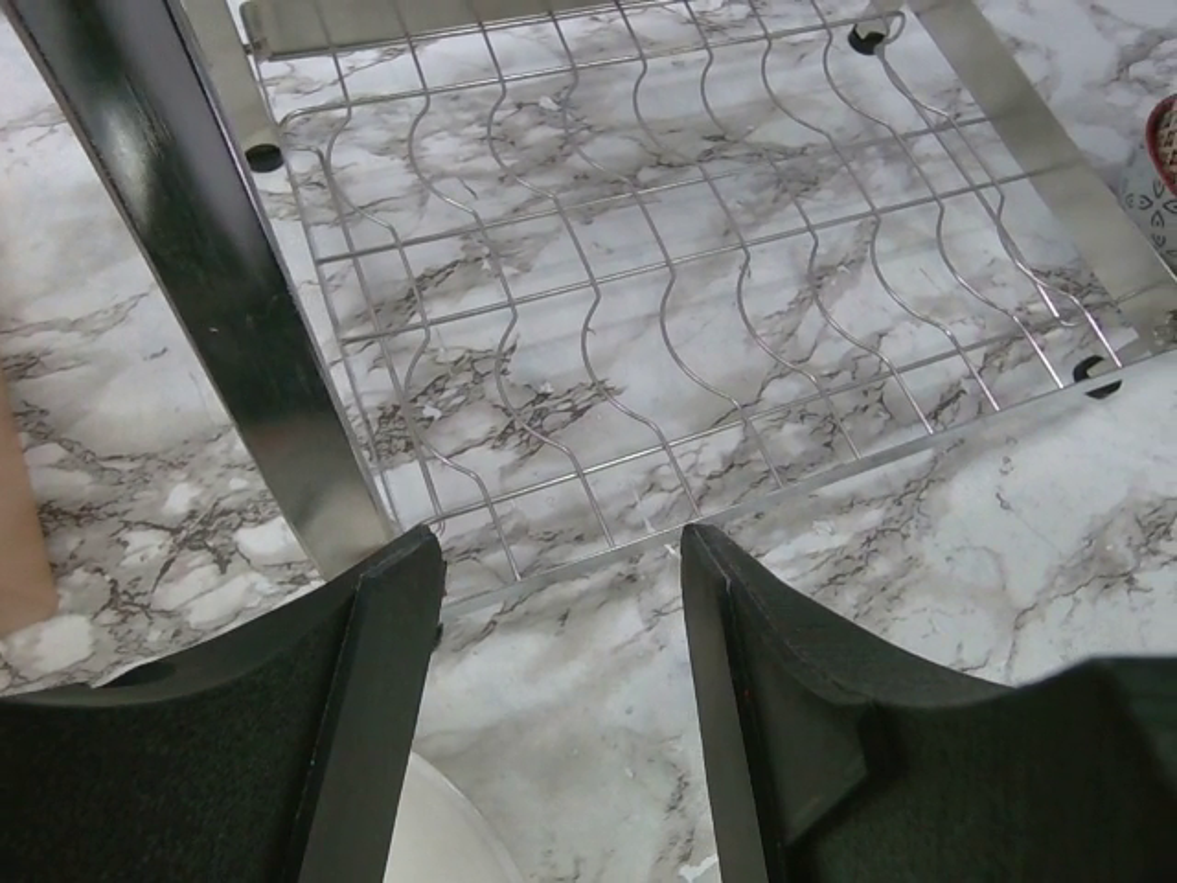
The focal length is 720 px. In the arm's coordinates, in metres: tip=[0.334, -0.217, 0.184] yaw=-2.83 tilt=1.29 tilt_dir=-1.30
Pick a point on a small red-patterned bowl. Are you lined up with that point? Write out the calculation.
Small red-patterned bowl: pixel (1137, 188)
Spot straight below the gripper: (521, 656)
Gap right in the picture: about 0.336 m
Gap up in the picture: about 0.252 m
Picture right, in the arm's axes = (cos(yaw), sin(yaw)) = (cos(-2.83), sin(-2.83)) = (-0.952, -0.307)
Picture up, in the arm's axes = (-sin(yaw), cos(yaw)) = (0.307, -0.952)
Move = gap right * picture right + gap up * picture up = 0.336 * (-0.952, -0.307) + 0.252 * (0.307, -0.952) = (-0.243, -0.343) m
Goal = tip + move = (0.334, -0.217) + (-0.243, -0.343) = (0.091, -0.560) m
Length of the move = sqrt((-0.243)^2 + (-0.343)^2) = 0.420 m
Lined up (within 0.02 m)? 0.420 >= 0.02, so no
